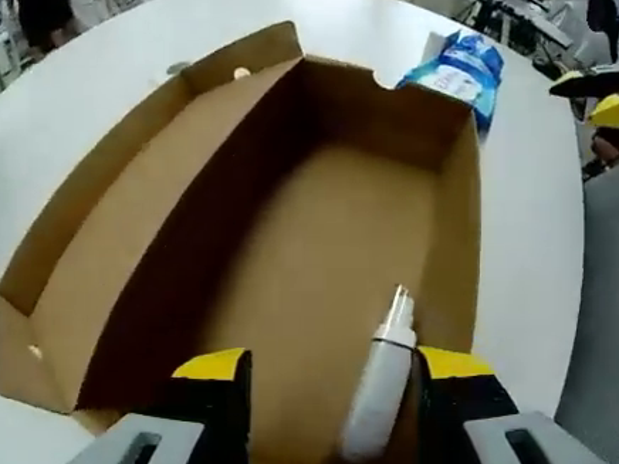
**Question:** What's the distance from my viewpoint to the point at (253,144)?
**Answer:** 20.3 centimetres.

**Question:** Give me the depth of the point at (415,30).
**Answer:** 50.9 centimetres.

**Question:** How far into the scene is the point at (568,176), counting from the camera?
**Answer:** 30.5 centimetres.

**Question:** How far away does the point at (517,270) sit from the point where this was shot?
**Answer:** 22.8 centimetres.

**Question:** Which one is deeper in the image, the point at (119,322) or the point at (215,47)?
**Answer:** The point at (215,47).

**Question:** I want to know how far the point at (114,232) is from the camera.
**Answer:** 15.7 centimetres.

**Question:** How far do you reckon the point at (215,47) is from the point at (568,176)?
**Answer:** 58.5 centimetres.

